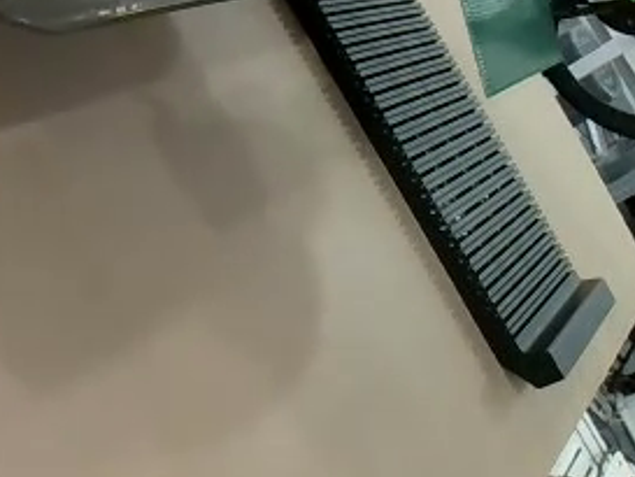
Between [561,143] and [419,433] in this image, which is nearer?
[419,433]

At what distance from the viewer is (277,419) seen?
19.96 inches

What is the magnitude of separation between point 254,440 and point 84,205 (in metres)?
0.169

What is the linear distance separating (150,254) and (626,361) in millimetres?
2634

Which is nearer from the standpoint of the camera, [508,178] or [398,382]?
[398,382]

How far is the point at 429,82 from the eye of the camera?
30.69 inches

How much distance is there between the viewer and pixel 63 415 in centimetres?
40.8

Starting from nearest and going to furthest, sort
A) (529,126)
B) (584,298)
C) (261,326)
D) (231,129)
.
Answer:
(261,326)
(231,129)
(584,298)
(529,126)

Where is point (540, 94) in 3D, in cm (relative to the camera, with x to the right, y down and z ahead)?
(27.4, -18.0, 100.7)

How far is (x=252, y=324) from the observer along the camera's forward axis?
526 millimetres

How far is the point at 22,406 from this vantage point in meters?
0.395

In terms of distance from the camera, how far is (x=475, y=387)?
2.182ft

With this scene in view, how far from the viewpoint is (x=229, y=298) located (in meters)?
0.523

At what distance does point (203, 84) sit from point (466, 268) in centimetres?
26.8

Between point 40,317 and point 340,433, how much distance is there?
0.216m

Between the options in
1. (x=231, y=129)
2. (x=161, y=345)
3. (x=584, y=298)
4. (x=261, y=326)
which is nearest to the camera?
(x=161, y=345)

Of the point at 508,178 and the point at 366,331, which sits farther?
the point at 508,178

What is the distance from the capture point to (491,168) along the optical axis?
79.9 cm

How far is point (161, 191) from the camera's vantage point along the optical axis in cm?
52.0

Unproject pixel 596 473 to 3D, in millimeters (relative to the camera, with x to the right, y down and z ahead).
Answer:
(346, 292, 982)

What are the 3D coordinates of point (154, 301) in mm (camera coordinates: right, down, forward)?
(-94, 36, 480)

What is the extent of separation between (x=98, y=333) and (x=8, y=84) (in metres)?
0.156

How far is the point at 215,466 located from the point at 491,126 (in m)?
0.506
